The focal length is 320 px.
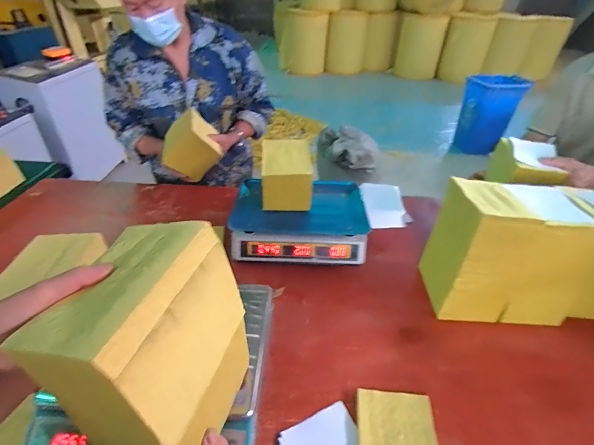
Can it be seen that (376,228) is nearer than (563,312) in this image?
No

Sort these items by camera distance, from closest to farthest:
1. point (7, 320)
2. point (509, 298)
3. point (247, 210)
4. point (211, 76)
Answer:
1. point (7, 320)
2. point (509, 298)
3. point (247, 210)
4. point (211, 76)

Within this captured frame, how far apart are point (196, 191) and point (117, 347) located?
0.850 meters

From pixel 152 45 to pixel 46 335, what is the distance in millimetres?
916

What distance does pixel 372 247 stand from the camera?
0.804 metres

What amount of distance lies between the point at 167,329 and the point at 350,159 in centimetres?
156.6

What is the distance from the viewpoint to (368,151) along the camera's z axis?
1796 millimetres

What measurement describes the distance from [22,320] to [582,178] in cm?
107.0

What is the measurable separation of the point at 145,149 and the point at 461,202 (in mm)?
936

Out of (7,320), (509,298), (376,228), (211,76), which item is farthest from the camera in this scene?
(211,76)

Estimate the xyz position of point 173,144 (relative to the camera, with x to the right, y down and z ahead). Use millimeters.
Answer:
(-352, -222, 912)

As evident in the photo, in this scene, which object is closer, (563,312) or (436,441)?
(436,441)

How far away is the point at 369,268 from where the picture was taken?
75.4 cm

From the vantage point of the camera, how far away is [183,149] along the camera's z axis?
0.897 metres

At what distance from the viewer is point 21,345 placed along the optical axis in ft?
0.819

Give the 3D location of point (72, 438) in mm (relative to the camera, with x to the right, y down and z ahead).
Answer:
(-294, 284, 420)

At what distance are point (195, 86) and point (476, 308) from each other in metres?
0.978

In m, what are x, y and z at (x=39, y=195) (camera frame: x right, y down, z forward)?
(-0.763, -0.079, 0.952)

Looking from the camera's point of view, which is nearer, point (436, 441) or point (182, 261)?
point (182, 261)

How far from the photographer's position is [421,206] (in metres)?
0.987

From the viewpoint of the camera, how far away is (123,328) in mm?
239

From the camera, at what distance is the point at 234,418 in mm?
421

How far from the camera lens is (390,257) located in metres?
0.788
